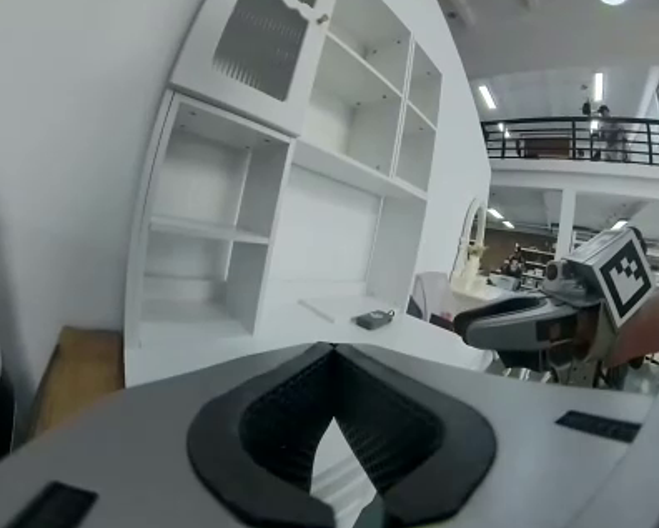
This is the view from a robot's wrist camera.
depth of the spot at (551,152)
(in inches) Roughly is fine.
about 132 in
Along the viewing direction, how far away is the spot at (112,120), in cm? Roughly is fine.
about 44 cm
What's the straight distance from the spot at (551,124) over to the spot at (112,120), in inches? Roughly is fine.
about 233 in
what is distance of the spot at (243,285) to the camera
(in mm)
about 664 mm
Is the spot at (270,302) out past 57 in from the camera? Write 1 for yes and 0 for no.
0
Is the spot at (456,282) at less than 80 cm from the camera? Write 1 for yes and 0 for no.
0
